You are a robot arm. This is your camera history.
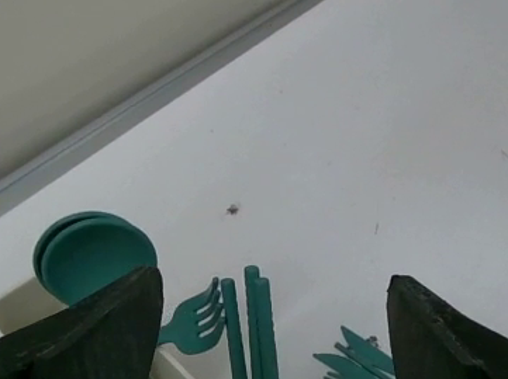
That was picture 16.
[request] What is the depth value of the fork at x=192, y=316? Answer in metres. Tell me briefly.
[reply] Close to 0.221 metres.
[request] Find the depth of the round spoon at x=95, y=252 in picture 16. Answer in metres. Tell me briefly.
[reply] Roughly 0.210 metres.
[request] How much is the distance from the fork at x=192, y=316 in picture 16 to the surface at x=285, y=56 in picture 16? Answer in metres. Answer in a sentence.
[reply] It comes to 0.465 metres.
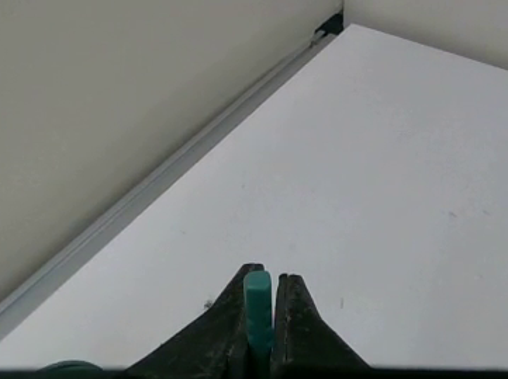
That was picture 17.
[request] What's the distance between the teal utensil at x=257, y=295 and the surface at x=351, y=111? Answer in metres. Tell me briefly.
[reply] Approximately 0.632 metres.
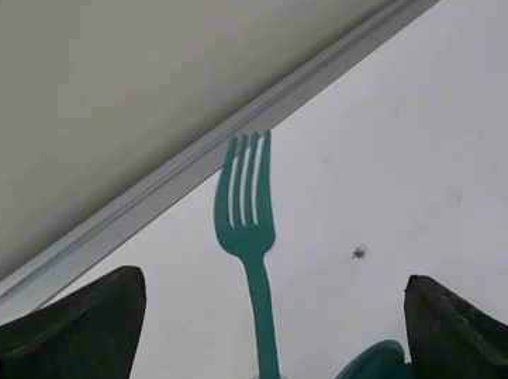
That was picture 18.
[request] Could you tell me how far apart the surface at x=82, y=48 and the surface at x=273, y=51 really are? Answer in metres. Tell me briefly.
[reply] Best guess: 0.213 metres.
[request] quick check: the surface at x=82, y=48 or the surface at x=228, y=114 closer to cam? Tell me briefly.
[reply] Going with the surface at x=82, y=48.
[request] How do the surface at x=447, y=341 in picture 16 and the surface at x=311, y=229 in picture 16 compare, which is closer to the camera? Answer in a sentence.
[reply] I'd say the surface at x=447, y=341 in picture 16.
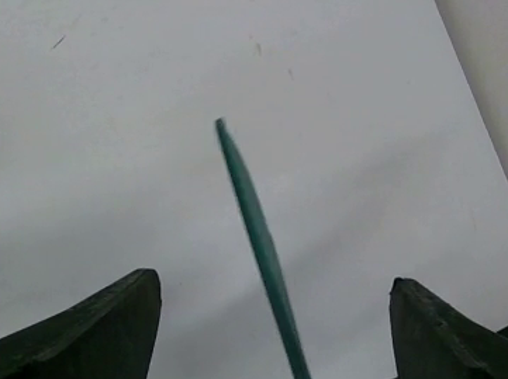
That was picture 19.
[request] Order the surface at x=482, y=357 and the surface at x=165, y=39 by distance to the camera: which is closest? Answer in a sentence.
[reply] Pretty sure it's the surface at x=482, y=357.
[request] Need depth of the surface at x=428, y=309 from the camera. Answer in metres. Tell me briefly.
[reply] 0.110 metres.
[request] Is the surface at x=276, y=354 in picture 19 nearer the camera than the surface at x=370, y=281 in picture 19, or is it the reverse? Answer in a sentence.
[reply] The surface at x=276, y=354 in picture 19 is closer.
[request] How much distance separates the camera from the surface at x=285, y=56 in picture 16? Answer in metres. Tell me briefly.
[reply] Around 0.636 metres.
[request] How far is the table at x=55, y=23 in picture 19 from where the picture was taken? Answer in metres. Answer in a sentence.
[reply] That's 0.387 metres.
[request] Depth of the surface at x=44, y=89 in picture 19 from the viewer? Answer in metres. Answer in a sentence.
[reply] The camera is 0.373 metres from the surface at x=44, y=89 in picture 19.
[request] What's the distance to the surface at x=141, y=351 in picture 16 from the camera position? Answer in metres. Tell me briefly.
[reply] Close to 0.133 metres.
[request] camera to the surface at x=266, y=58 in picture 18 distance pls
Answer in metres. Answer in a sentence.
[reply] The surface at x=266, y=58 in picture 18 sits about 0.548 metres away.
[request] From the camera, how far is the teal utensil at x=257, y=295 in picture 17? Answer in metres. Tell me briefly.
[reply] 0.121 metres.
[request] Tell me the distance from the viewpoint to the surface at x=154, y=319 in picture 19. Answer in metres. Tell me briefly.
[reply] 0.147 metres.
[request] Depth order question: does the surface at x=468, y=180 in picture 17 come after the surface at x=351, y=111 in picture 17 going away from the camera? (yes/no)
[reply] No.
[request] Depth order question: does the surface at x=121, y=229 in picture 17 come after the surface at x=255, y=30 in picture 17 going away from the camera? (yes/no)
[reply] No.
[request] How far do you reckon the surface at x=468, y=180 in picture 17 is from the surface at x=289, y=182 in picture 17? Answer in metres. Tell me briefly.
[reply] Roughly 0.208 metres.
